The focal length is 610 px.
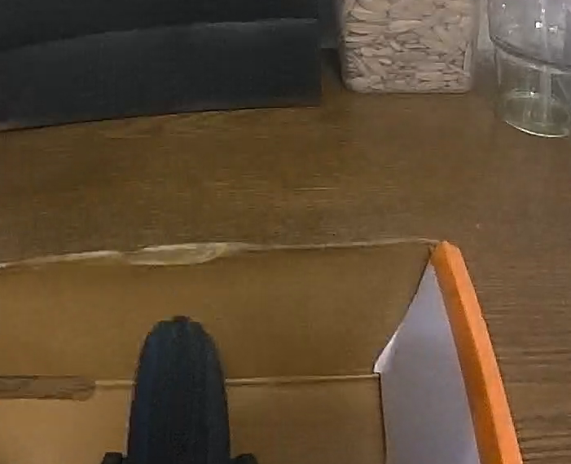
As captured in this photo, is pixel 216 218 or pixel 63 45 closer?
pixel 216 218

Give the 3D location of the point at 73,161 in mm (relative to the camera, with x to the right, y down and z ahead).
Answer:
(-140, -50, 389)

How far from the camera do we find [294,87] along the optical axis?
16.06 inches

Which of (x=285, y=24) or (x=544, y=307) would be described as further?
(x=285, y=24)

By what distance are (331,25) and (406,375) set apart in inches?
11.26

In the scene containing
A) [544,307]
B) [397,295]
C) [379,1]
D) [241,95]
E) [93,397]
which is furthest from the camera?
[241,95]

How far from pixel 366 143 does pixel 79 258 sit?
8.92 inches

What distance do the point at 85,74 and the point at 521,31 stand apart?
302 millimetres

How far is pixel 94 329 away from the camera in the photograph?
0.706 feet

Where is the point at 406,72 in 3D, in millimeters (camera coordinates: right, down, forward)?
(87, -112, 412)

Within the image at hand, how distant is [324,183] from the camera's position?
346 mm

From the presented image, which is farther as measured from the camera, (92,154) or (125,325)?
(92,154)

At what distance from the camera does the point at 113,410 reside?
0.23 meters

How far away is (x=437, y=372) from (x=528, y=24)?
0.950 feet

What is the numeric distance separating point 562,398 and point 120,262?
0.18 metres

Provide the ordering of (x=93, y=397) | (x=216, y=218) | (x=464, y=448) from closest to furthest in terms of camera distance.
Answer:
1. (x=464, y=448)
2. (x=93, y=397)
3. (x=216, y=218)

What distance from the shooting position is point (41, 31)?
39.0 centimetres

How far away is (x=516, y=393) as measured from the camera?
0.743ft

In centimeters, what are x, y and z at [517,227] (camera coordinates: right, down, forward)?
(12.3, -0.5, 30.6)

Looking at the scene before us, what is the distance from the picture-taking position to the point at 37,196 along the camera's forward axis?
14.20 inches

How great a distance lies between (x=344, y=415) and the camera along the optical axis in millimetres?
221

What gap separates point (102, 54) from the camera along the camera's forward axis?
39.9cm

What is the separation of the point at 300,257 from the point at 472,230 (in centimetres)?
14.5
